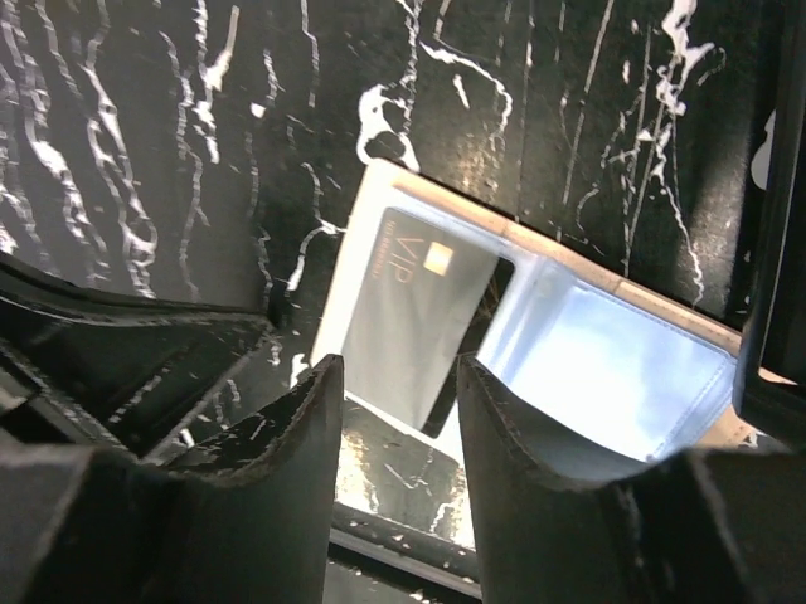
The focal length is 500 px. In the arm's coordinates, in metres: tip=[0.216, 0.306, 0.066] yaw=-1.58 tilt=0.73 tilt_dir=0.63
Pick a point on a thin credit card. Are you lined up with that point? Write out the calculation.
Thin credit card: pixel (421, 302)
Spot straight below the gripper: (464, 323)
Gap right in the picture ≈ -0.020 m
Gap up in the picture ≈ 0.005 m
Picture right, in the arm's axes = (cos(yaw), sin(yaw)) = (cos(-1.58), sin(-1.58)) = (-0.009, -1.000)
Picture up, in the arm's axes = (-sin(yaw), cos(yaw)) = (1.000, -0.009)
Move = gap right · picture right + gap up · picture up = -0.020 · (-0.009, -1.000) + 0.005 · (1.000, -0.009) = (0.005, 0.020) m
Goal = tip + move = (0.216, 0.306) + (0.005, 0.020) = (0.221, 0.326) m
Length of the move = √(0.005² + 0.020²) = 0.021 m
Lined up (within 0.02 m)? 0.021 ≥ 0.02, so no
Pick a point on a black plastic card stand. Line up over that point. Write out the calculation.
Black plastic card stand: pixel (773, 339)
Spot straight below the gripper: (464, 323)
Gap right in the picture ≈ 0.093 m
Gap up in the picture ≈ 0.020 m (as if seen from straight overhead; perspective puts the point's pixel below the landing spot)
Picture right, in the arm's axes = (cos(yaw), sin(yaw)) = (cos(-1.58), sin(-1.58)) = (-0.009, -1.000)
Picture up, in the arm's axes = (-sin(yaw), cos(yaw)) = (1.000, -0.009)
Move = gap right · picture right + gap up · picture up = 0.093 · (-0.009, -1.000) + 0.020 · (1.000, -0.009) = (0.019, -0.093) m
Goal = tip + move = (0.216, 0.306) + (0.019, -0.093) = (0.235, 0.213) m
Length of the move = √(0.019² + (-0.093)²) = 0.095 m
Lined up to begin with (within 0.02 m)? 0.095 ≥ 0.02, so no
